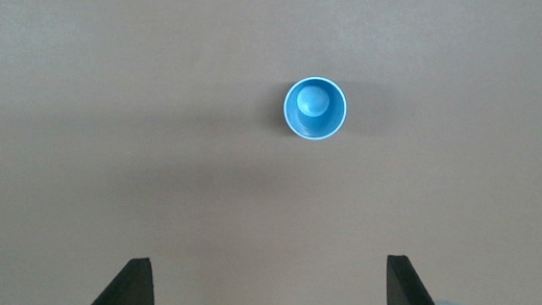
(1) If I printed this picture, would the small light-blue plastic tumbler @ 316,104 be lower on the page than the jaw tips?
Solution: no
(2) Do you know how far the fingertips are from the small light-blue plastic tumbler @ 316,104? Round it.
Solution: 45 cm
